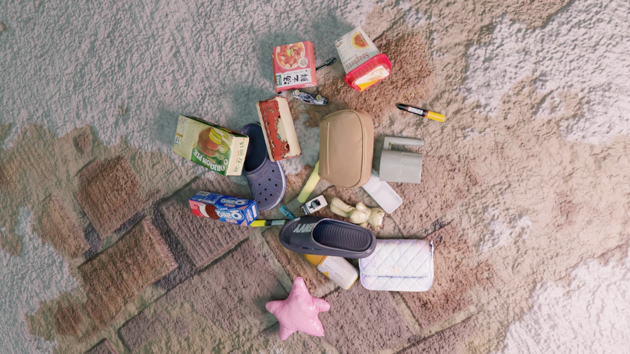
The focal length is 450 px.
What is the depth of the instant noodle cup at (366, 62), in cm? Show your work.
Edge pixels: (344, 35), (375, 84)
Real span ≈ 14.7 cm
Span in the image = √((375 - 344)² + (84 - 35)²) = 58 px
Distance = focal length × real span / span in the image = 450 × 14.7 / 58 = 114.1 cm
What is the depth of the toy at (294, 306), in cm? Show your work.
Edge pixels: (265, 307), (330, 307)
Real span ≈ 18.4 cm
Span in the image = 330 - 265 = 65 px
Distance = focal length × real span / span in the image = 450 × 18.4 / 65 = 127.4 cm
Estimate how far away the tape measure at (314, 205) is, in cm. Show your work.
Edge pixels: (302, 211), (325, 199)
Real span ≈ 7.2 cm
Span in the image = √((325 - 302)² + (211 - 199)²) = 26 px
Distance = focal length × real span / span in the image = 450 × 7.2 / 26 = 124.6 cm
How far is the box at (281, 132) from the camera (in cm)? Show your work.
Edge pixels: (270, 98), (286, 158)
Real span ≈ 16.9 cm
Span in the image = √((286 - 270)² + (158 - 98)²) = 62 px
Distance = focal length × real span / span in the image = 450 × 16.9 / 62 = 122.7 cm
